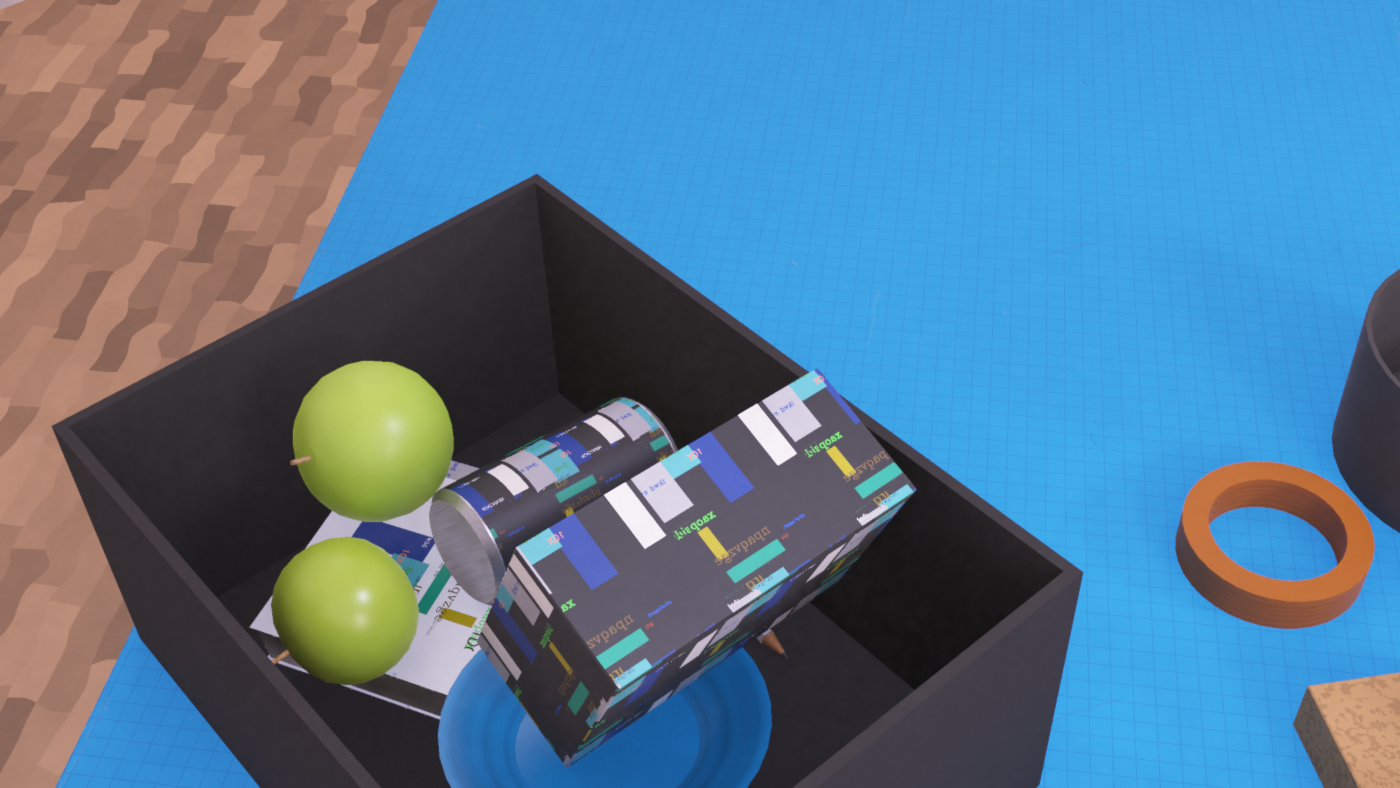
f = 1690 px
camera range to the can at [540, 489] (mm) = 846
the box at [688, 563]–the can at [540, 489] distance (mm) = 154
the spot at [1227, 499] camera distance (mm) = 989
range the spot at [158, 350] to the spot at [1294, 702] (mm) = 1636
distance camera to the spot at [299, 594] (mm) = 802
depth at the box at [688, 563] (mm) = 713
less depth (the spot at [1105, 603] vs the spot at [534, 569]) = spot at [534, 569]
